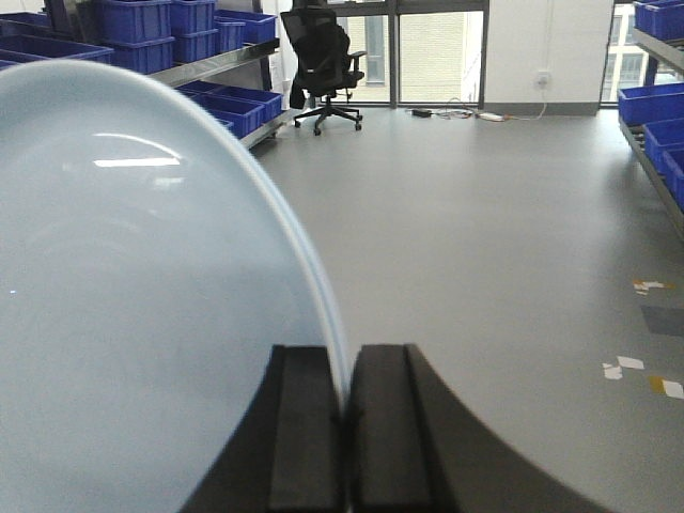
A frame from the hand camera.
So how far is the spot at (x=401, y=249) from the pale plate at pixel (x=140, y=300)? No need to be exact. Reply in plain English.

I'd say 7 feet.

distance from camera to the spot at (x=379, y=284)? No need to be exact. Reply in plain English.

Roughly 7 feet from the viewpoint.

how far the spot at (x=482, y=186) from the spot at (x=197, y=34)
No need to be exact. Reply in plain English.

Looks like 6 feet.

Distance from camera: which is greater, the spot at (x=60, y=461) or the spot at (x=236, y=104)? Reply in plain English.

The spot at (x=236, y=104) is the farther one.

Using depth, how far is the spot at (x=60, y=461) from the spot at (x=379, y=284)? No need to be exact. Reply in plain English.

They're about 6 feet apart.

